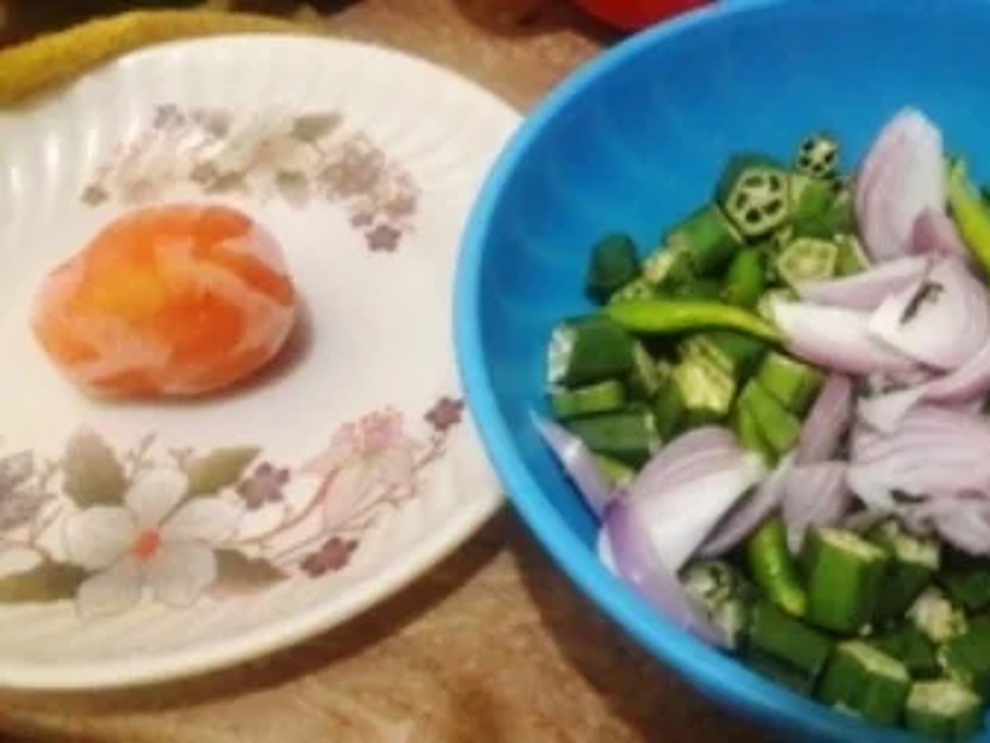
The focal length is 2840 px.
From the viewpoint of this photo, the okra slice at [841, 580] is 0.71 meters away.
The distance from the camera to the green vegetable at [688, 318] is 0.77 meters.
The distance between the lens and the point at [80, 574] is 0.77 meters.
